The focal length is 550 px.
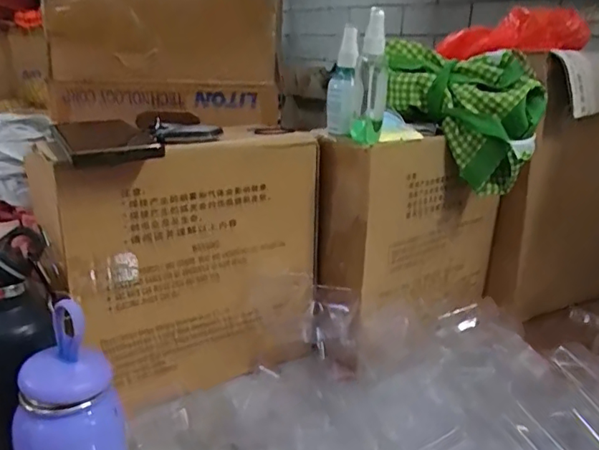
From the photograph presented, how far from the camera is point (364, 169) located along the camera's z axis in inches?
22.99

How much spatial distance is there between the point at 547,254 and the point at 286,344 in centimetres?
42.0

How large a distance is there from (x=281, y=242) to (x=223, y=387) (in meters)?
0.176

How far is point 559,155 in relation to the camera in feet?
2.498

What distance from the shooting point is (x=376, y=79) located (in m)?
0.600

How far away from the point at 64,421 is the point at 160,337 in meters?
0.200

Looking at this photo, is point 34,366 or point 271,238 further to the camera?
point 271,238

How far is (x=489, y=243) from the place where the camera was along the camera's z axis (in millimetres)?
776

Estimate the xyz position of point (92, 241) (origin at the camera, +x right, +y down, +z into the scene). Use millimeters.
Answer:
(-193, 15, 509)

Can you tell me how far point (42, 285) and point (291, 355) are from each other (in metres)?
0.311

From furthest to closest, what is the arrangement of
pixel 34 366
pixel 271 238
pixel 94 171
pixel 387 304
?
pixel 387 304 > pixel 271 238 > pixel 94 171 > pixel 34 366

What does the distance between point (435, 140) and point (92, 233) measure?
393 mm

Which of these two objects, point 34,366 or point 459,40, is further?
point 459,40

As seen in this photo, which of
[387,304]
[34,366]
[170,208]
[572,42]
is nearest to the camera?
[34,366]

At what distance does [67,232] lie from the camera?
1.624ft

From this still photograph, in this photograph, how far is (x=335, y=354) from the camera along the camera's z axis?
0.662 m

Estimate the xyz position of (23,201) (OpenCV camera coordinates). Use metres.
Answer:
(-0.301, -0.025, 0.594)

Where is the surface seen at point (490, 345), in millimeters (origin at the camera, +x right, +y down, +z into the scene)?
(206, 130, 589)

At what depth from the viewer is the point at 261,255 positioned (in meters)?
0.608

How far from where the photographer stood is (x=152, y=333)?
0.560 meters

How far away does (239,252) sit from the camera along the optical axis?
0.592 meters

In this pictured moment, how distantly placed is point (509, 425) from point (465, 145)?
1.032 ft

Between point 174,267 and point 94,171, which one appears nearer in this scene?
point 94,171
